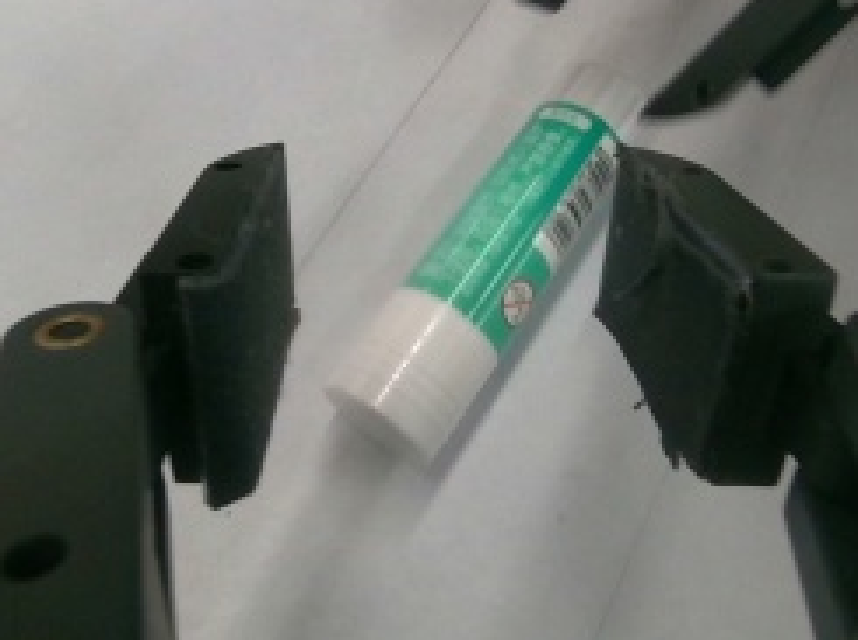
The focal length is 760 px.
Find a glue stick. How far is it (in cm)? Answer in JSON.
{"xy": [418, 368], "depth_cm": 14.5}
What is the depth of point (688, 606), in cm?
15.3
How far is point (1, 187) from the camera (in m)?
0.176
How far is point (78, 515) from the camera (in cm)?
5.6
